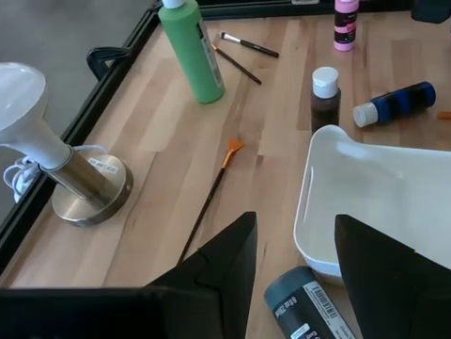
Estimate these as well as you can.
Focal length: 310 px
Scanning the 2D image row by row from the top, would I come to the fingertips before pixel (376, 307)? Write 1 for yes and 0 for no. 1
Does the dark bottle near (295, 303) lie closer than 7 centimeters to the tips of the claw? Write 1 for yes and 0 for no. 0
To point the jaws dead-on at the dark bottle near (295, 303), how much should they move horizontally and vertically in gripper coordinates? right 1.1 centimeters, down 12.7 centimeters
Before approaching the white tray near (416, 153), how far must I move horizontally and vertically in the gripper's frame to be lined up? right 13.5 centimeters, down 2.9 centimeters
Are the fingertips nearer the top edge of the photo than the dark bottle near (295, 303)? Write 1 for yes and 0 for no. 1
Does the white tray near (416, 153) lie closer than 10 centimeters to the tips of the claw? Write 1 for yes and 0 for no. 0
